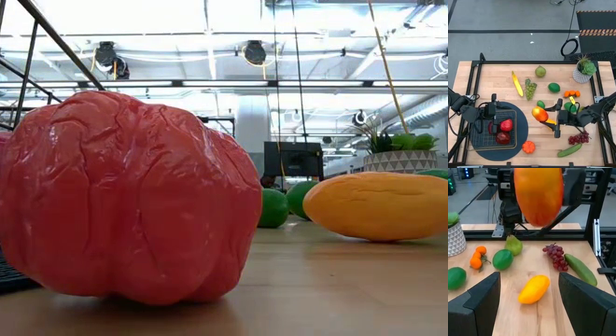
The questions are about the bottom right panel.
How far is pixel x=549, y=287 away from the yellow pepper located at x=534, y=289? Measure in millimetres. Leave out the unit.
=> 83
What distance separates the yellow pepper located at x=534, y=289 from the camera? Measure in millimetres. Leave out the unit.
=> 422
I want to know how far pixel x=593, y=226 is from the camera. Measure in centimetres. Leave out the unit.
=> 64.9
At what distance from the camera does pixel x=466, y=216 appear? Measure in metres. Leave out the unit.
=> 3.063
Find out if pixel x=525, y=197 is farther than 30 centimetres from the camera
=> no
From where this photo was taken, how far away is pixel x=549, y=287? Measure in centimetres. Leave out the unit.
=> 48.8
